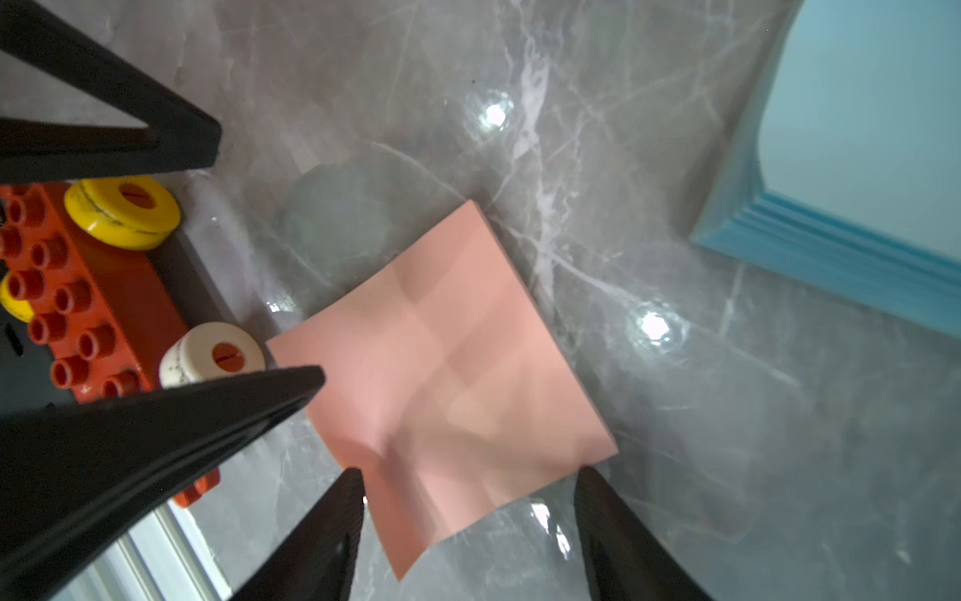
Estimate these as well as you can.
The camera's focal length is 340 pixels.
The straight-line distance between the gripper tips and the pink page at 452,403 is 2 cm.
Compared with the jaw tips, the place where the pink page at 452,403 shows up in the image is higher.
